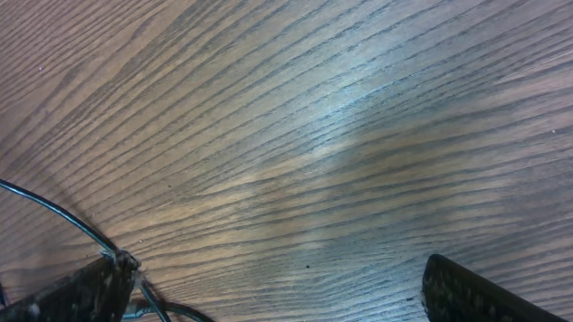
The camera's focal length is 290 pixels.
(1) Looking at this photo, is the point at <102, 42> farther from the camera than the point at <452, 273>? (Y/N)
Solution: Y
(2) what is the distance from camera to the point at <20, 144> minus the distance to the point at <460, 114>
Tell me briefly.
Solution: The point at <20, 144> sits 0.092 m further back.
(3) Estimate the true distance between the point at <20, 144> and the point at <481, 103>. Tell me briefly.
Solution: It comes to 0.332 m.
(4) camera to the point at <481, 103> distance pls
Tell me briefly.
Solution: 0.144 m from the camera.
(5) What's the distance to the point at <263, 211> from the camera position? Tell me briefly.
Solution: Around 0.184 m.
